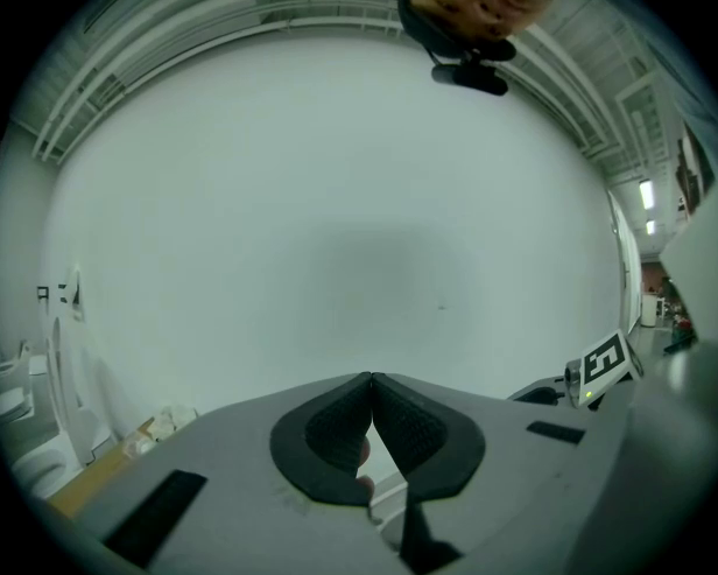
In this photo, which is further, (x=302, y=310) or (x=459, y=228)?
(x=459, y=228)

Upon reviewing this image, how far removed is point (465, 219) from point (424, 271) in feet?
0.71

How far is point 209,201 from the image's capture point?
384mm

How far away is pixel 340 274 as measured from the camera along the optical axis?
1.349ft

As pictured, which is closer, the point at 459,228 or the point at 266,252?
the point at 266,252

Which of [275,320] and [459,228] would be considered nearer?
[275,320]

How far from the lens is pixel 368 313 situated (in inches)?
16.27

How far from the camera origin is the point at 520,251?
0.47 metres

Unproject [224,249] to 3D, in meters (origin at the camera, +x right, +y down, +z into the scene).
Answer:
(-0.344, -0.099, 0.385)

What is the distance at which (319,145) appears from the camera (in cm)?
42.3

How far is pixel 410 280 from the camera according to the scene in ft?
1.40

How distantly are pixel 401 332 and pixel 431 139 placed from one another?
0.63 m

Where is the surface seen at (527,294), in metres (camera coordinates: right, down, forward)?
(0.583, 0.022, 0.468)

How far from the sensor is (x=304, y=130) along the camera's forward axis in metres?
0.42

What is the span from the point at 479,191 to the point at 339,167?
17.62 inches

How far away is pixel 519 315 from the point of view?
0.46 meters

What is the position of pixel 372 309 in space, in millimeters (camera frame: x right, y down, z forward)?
(32, 53, 414)

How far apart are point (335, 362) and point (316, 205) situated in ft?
1.27

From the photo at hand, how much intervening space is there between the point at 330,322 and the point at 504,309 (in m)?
0.52

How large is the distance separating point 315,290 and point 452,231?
1.321 ft

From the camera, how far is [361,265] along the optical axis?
41.7 centimetres
